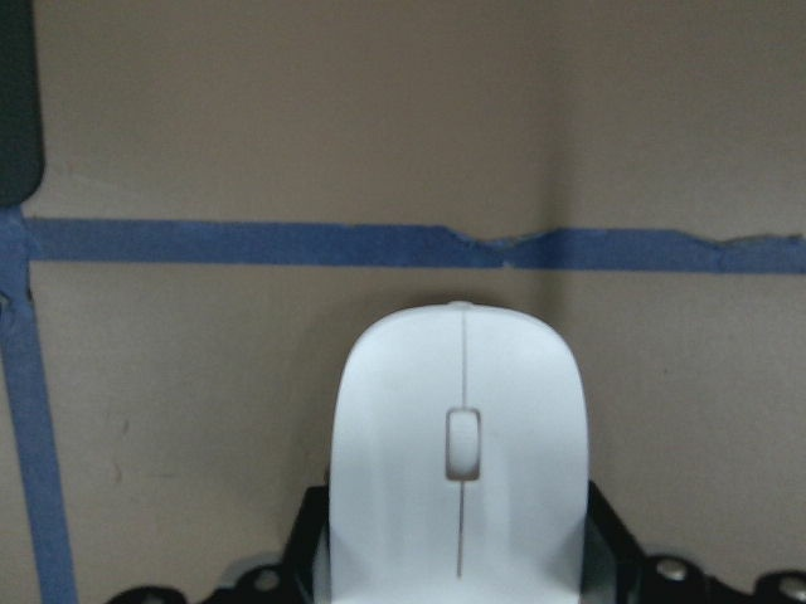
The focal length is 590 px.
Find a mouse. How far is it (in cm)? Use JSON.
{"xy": [460, 449], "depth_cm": 12.8}
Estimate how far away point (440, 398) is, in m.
0.128
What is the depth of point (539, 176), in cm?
13.4
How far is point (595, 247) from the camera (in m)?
0.138
